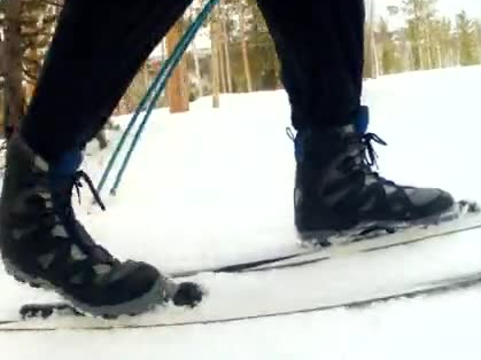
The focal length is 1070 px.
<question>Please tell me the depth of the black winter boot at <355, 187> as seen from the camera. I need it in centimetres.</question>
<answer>roughly 205.2cm</answer>
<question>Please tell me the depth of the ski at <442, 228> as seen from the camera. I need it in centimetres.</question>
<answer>roughly 210.1cm</answer>
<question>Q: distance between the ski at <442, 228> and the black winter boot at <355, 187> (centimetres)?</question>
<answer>roughly 19.7cm</answer>
